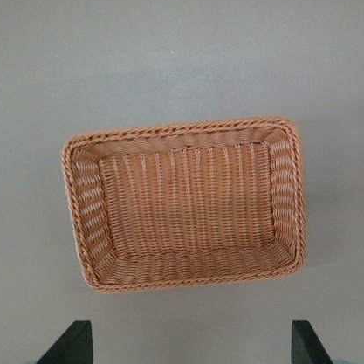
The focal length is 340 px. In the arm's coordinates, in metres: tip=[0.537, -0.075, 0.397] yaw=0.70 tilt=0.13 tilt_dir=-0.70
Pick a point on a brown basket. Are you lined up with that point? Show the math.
Brown basket: at (294, 197)
Spot straight below the gripper: (201, 185)
Gap right in the image ≈ 0.135 m
Gap up in the image ≈ -0.010 m
Image right, in the arm's axes = (cos(yaw), sin(yaw)) = (cos(0.70), sin(0.70)) = (0.765, 0.644)
Image up, in the arm's axes = (-sin(yaw), cos(yaw)) = (-0.644, 0.765)
Move = gap right × image right + gap up × image up = 0.135 × (0.765, 0.644) + (-0.010) × (-0.644, 0.765) = (0.110, 0.079) m
Goal = tip + move = (0.537, -0.075) + (0.110, 0.079) = (0.647, 0.004) m
Length of the move = √(0.110² + 0.079²) = 0.135 m
Lined up (within 0.02 m)? 0.135 ≥ 0.02, so no
